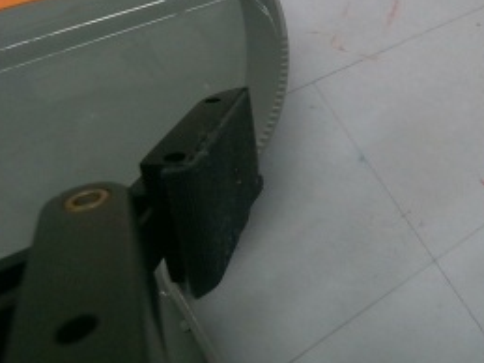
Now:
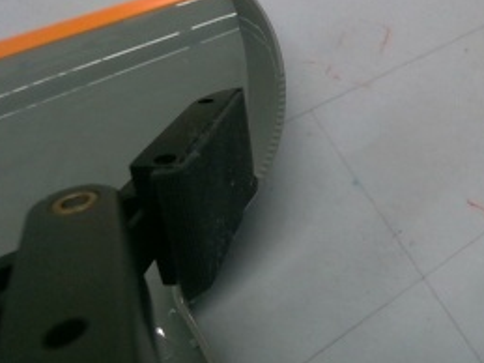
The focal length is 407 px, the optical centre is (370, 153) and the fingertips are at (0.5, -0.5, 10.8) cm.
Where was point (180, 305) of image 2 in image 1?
[172, 287]
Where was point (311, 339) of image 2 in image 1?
[313, 326]
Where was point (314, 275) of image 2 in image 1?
[318, 257]
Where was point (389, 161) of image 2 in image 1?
[398, 138]
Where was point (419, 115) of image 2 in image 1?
[429, 90]
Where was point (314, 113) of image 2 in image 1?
[318, 85]
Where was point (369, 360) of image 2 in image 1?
[375, 348]
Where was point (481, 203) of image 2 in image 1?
out of view
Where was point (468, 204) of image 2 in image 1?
[481, 184]
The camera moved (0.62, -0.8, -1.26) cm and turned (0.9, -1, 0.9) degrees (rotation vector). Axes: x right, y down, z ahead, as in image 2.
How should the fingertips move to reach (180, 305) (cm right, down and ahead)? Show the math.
In image 1: (172, 287)
Lens distortion: small
Corrected for the turn = (172, 287) rotated by (-0.9, 1, -0.9) degrees = (182, 296)
Disparity in y = 296 - 305 = -9 px, too small to triangulate
Depth by eye ≈ 15.0 cm
Right of the camera = (x - centre x) · depth / focal length = (180 - 370) · 15.0 / 407 = -7.0 cm
Down from the camera = (y - centre y) · depth / focal length = (305 - 153) · 15.0 / 407 = 5.6 cm
From the fingertips = (right, down, depth) - fingertips = (-7.0, 5.6, 15.0) - (0.5, -0.5, 10.8) = (-7.5, 6.1, 4.2) cm
Between the fingers? no
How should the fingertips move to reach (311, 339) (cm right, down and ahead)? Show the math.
In image 1: (313, 326)
Lens distortion: small
Corrected for the turn = (313, 326) rotated by (-0.9, 1, -0.9) degrees = (323, 334)
Disparity in x = 323 - 311 = 12 px
Pixels from centre = 323 - 370 = -47 px
Depth = (focal length · move right - pixels from centre · move ahead) / disparity = (407 · 0.62 - (-47) · (-1.26)) / 12 = (252.34 - 59.22) / 12 = 193.12 / 12 = 16.1 cm
Right of the camera = (x - centre x) · depth / focal length = (311 - 370) · 16.1 / 407 = -2.3 cm
Down from the camera = (y - centre y) · depth / focal length = (339 - 153) · 16.1 / 407 = 7.4 cm
From the fingertips = (right, down, depth) - fingertips = (-2.3, 7.4, 16.1) - (0.5, -0.5, 10.8) = (-2.8, 7.9, 5.3) cm
Between the fingers? no
